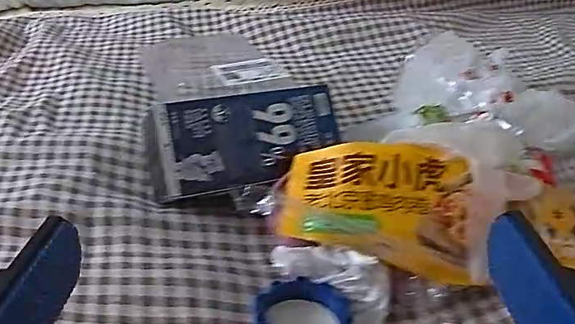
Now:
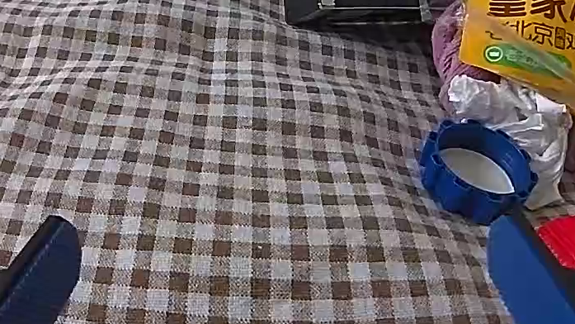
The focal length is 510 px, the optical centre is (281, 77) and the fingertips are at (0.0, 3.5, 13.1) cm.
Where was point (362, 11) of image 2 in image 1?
[206, 195]
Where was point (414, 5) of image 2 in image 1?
[250, 182]
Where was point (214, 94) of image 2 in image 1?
[92, 276]
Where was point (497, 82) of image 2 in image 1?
[315, 246]
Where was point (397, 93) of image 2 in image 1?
[244, 257]
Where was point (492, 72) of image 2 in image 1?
[307, 239]
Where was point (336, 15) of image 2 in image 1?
[187, 199]
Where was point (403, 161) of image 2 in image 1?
[241, 317]
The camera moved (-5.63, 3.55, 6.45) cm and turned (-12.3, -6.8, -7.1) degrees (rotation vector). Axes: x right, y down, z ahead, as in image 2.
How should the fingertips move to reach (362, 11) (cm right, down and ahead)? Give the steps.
In image 1: (206, 195)
Lens distortion: small
Without the rotation = (206, 195) rotated by (12.3, 6.8, 7.1) degrees = (261, 77)
Shift in x = 261 - 362 = -101 px
Pixels from centre = 261 - 281 = -20 px
Depth = (focal length * move right - pixels from centre * move ahead) / shift = (510 * (-5.63) - (-20) * 6.45) / (-101) = (-2871.3 - (-129)) / (-101) = -2742.3 / (-101) = 27.2 cm
Right of the camera = (x - centre x) * depth / focal length = (362 - 281) * 27.2 / 510 = 4.3 cm
Down from the camera = (y - centre y) * depth / focal length = (11 - 77) * 27.2 / 510 = -3.5 cm
From the fingertips = (right, down, depth) - fingertips = (4.3, -3.5, 27.2) - (0.0, 3.5, 13.1) = (4.3, -7.0, 14.1) cm
If I closed now, would that point be between the fingertips? no
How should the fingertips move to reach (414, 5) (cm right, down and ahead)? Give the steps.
In image 1: (250, 182)
Lens distortion: small
Without the rotation = (250, 182) rotated by (12.3, 6.8, 7.1) degrees = (305, 70)
Shift in x = 305 - 414 = -109 px
Pixels from centre = 305 - 281 = 24 px
Depth = (focal length * move right - pixels from centre * move ahead) / shift = (510 * (-5.63) - 24 * 6.45) / (-109) = (-2871.3 - 154.8) / (-109) = -3026.1 / (-109) = 27.8 cm
Right of the camera: about 7.5 cm
Down from the camera: about -4.1 cm
From the fingertips = (right, down, depth) - fingertips = (7.5, -4.1, 27.8) - (0.0, 3.5, 13.1) = (7.5, -7.6, 14.7) cm
If I closed now, would that point be between the fingertips? no
